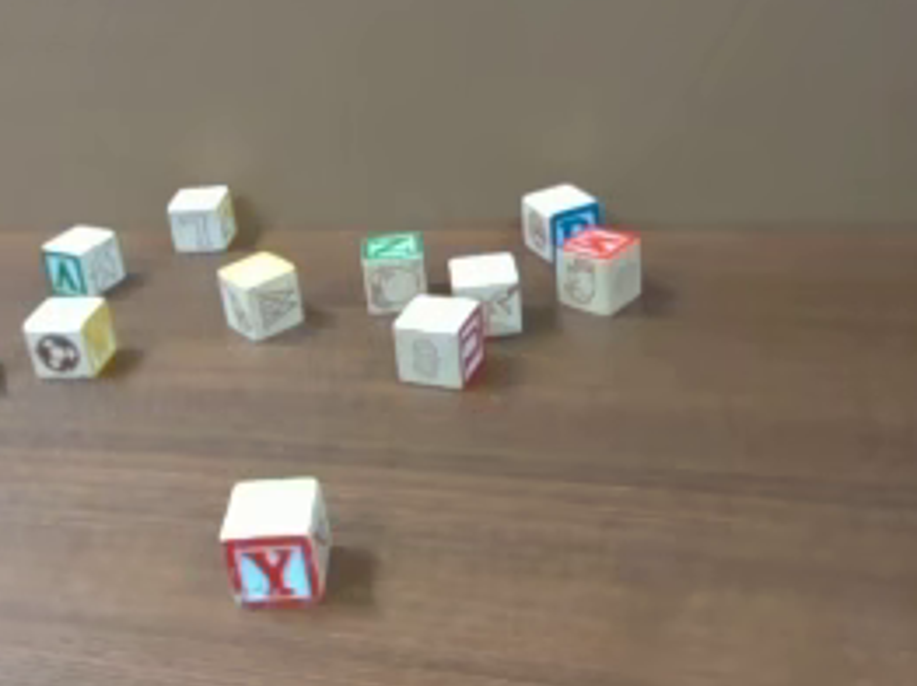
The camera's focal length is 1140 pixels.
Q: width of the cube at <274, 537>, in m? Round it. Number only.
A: 0.03
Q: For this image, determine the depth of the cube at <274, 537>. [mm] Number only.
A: 375
